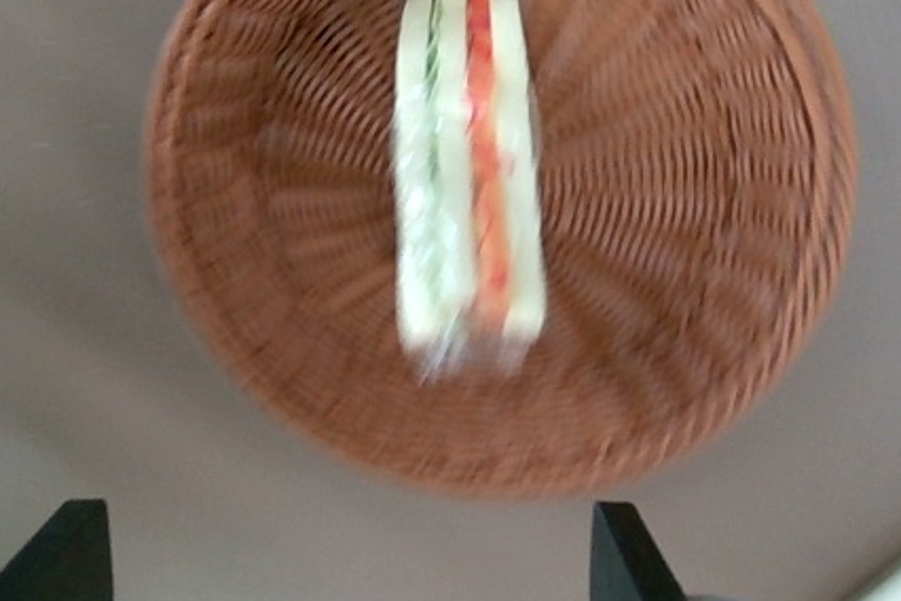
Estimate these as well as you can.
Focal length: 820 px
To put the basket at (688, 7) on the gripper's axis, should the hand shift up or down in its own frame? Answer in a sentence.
To aim directly at the basket at (688, 7), the end effector must shift, in its own frame, up.
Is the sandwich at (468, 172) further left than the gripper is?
no
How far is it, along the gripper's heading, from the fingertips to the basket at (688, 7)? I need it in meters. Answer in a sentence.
The axial distance from the jaws to the basket at (688, 7) is 0.192 meters.
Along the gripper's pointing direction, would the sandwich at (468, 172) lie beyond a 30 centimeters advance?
no
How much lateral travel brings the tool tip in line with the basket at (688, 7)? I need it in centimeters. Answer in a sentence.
Measured sideways from the fingers, the position of the basket at (688, 7) is 12.3 centimeters right.
